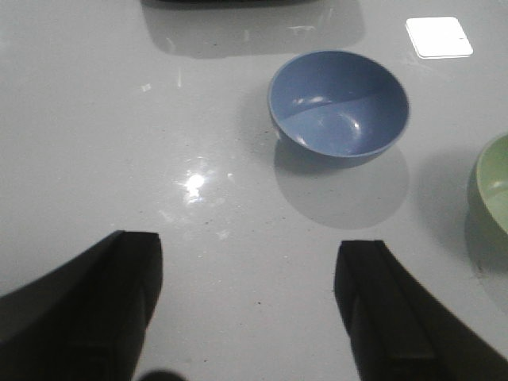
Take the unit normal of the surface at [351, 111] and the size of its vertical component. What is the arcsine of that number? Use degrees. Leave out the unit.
63
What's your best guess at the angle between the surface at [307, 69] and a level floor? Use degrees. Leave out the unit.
70
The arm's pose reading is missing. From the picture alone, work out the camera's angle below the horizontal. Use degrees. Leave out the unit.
60
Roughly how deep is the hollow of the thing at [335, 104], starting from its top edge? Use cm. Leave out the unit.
5.2
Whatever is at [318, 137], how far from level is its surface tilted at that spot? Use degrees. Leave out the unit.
2
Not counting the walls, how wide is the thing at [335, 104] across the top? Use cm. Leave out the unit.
12.8
